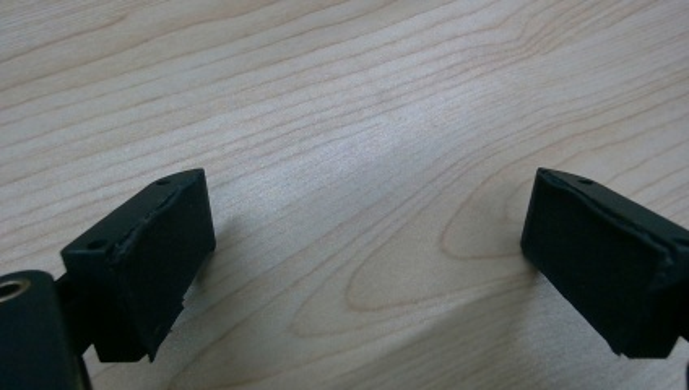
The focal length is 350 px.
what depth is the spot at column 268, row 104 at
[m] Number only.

0.117

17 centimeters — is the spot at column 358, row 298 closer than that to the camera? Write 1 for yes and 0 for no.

1

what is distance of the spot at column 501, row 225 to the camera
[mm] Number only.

101

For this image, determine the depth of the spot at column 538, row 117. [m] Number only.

0.116

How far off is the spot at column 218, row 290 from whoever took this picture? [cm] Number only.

9.4

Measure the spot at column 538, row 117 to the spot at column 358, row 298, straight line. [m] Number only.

0.083

